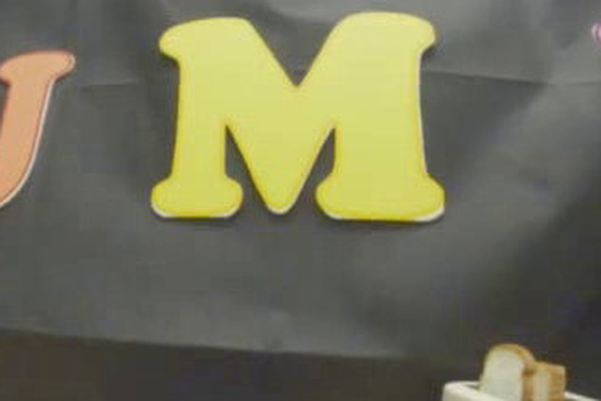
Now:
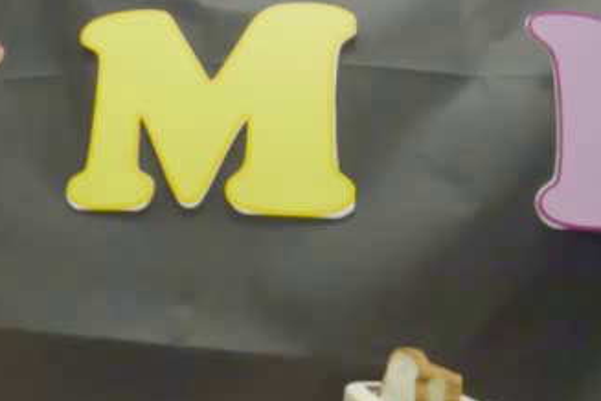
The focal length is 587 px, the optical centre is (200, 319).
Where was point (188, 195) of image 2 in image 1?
[278, 201]
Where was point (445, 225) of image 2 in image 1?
[531, 226]
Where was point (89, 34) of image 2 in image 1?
[168, 41]
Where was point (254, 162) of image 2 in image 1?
[343, 168]
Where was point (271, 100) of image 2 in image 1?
[356, 106]
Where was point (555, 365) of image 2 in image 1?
out of view
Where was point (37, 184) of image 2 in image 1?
[119, 192]
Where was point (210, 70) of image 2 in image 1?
[294, 78]
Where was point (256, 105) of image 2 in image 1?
[342, 112]
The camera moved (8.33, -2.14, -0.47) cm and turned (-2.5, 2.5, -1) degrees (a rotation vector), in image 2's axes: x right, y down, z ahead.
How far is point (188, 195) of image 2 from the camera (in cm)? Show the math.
In image 1: (278, 201)
Lens distortion: too large to triangulate
Depth by eye ≈ 69.7 cm
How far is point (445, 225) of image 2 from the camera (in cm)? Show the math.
In image 1: (531, 226)
Lens distortion: too large to triangulate
Depth by eye ≈ 60.6 cm
